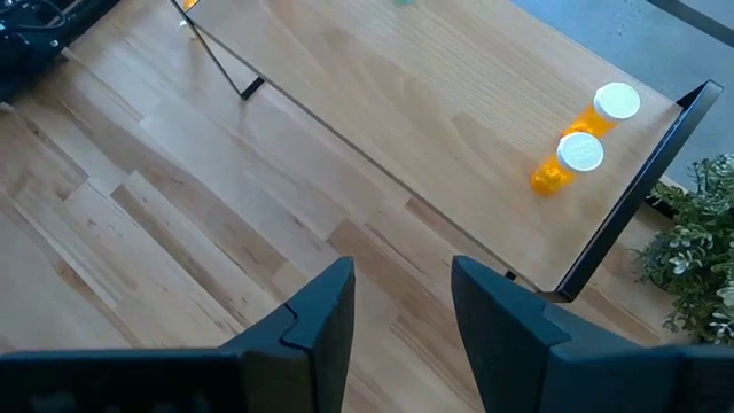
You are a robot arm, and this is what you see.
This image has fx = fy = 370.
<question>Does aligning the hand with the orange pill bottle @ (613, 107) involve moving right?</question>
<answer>yes</answer>
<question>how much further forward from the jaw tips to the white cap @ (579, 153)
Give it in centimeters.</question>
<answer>about 13.5 centimeters</answer>
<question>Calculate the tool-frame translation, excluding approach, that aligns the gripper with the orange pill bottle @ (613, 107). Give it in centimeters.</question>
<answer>right: 14.6 centimeters / up: 3.2 centimeters</answer>
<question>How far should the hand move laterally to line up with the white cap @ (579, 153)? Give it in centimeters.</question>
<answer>right: 11.8 centimeters</answer>
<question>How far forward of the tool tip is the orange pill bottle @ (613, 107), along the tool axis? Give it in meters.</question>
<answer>about 0.154 meters</answer>
